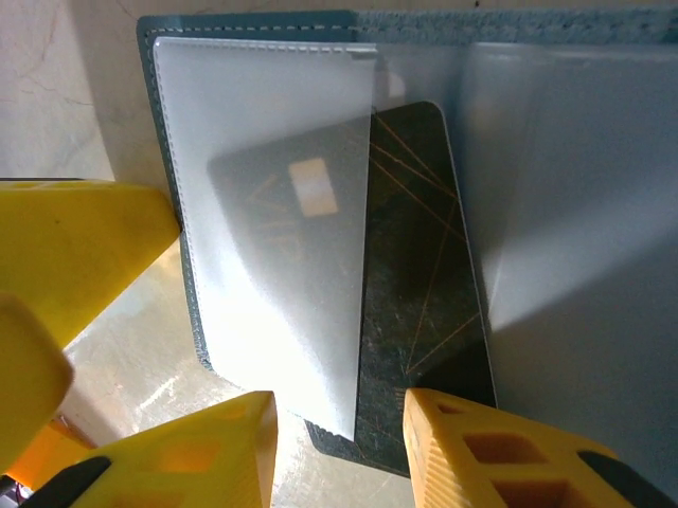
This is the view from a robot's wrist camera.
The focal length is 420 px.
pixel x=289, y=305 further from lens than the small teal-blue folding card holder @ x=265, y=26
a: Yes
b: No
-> a: Yes
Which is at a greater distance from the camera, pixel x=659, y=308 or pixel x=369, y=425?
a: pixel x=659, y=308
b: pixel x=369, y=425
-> b: pixel x=369, y=425
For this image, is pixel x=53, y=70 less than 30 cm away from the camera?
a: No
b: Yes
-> b: Yes
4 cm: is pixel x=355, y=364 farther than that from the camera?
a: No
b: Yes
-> b: Yes
